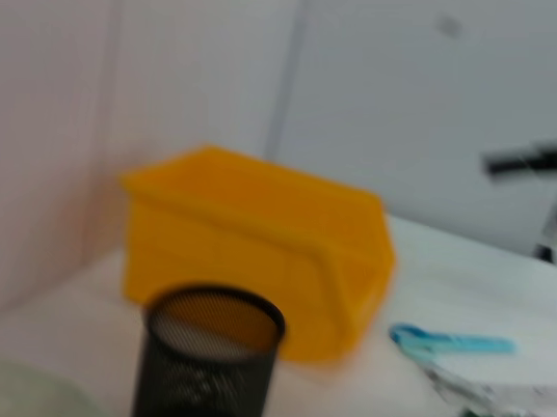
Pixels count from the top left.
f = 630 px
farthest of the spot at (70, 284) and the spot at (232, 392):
spot at (70, 284)
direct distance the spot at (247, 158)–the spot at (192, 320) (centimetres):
23
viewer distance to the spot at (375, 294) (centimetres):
54
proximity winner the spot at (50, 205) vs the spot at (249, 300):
spot at (249, 300)
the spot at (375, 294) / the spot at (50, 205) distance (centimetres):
28
